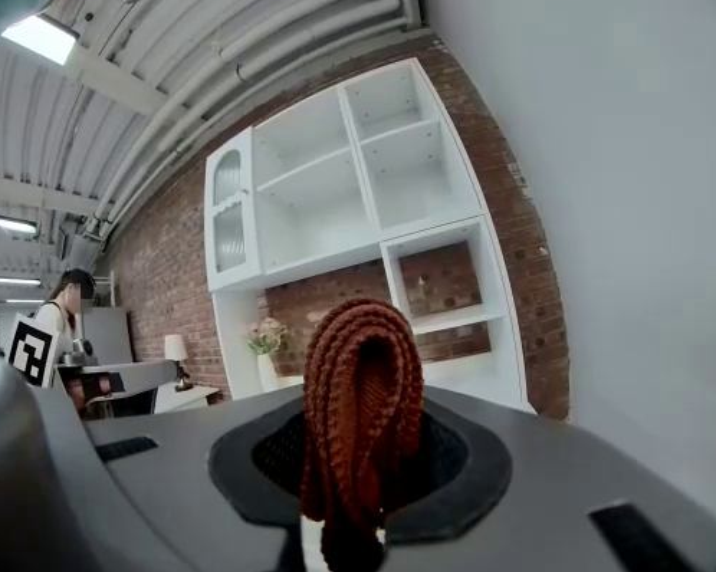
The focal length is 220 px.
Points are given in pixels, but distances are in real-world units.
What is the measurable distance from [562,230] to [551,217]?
76 mm

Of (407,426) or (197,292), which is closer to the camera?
(407,426)

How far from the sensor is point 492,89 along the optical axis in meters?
0.638

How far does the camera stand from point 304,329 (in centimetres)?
101.7

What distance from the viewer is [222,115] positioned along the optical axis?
44.08 inches

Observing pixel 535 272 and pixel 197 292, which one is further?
pixel 197 292

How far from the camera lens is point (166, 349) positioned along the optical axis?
1.187 metres

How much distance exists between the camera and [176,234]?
1.414 metres

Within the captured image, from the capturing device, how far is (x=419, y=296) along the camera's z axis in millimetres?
847

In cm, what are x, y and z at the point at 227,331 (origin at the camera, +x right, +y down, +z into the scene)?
(-53.3, 19.0, 81.6)

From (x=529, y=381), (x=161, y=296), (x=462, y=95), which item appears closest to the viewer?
(x=529, y=381)

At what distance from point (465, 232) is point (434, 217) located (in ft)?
0.396

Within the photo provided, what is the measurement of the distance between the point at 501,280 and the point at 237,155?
1.050 metres

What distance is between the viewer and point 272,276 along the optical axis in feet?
2.478

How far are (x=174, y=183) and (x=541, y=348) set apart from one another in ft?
8.982

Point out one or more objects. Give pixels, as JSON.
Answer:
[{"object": "red cloth", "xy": [363, 381]}]

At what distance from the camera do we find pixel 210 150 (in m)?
1.322

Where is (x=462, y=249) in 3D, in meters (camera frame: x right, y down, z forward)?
(0.407, -0.141, 0.791)
